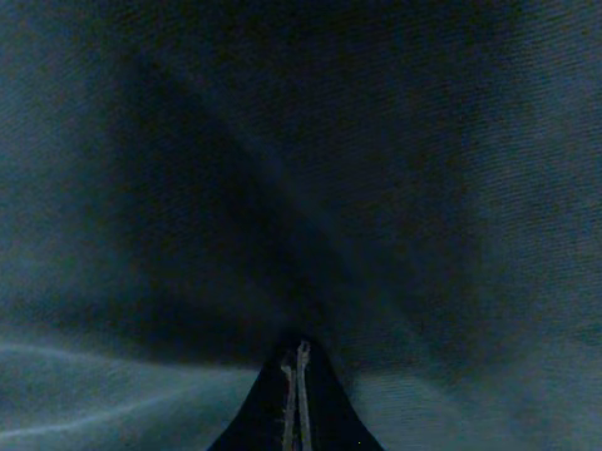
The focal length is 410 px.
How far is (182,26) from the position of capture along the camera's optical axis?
0.08 metres

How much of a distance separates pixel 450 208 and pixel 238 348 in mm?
58

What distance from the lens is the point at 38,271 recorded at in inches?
3.81

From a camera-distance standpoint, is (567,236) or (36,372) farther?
(36,372)

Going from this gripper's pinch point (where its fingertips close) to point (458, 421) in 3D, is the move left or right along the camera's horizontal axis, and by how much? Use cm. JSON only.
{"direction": "right", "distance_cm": 4.0}

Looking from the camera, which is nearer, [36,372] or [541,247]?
[541,247]

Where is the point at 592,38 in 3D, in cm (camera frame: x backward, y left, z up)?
(-7.1, -5.1, 3.3)

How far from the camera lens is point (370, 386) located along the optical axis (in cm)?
9.8

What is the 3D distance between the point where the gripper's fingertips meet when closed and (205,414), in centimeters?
3.0

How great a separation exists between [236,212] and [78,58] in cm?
4.5

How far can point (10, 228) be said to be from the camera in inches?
3.72

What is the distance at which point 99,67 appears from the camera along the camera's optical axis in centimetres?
8.1

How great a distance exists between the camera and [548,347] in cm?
9.1

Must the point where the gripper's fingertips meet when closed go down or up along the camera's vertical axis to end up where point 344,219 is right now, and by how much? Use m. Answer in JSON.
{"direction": "up", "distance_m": 0.036}

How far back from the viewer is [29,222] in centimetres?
9.3

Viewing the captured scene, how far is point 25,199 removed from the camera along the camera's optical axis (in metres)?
0.09

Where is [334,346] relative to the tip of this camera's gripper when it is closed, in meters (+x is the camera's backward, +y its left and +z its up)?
(-0.001, -0.009, 0.006)

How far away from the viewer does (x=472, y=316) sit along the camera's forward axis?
0.09m

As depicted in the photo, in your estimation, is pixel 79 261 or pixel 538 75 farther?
pixel 79 261

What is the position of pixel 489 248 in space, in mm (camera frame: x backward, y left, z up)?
(-85, -40, -5)

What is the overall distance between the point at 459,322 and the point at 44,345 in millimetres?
102

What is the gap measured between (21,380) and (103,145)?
0.229 ft

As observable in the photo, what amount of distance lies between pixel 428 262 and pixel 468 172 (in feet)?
0.07

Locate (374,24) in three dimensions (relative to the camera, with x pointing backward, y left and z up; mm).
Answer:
(-74, -13, 37)

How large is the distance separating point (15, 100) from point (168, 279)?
5.0 cm
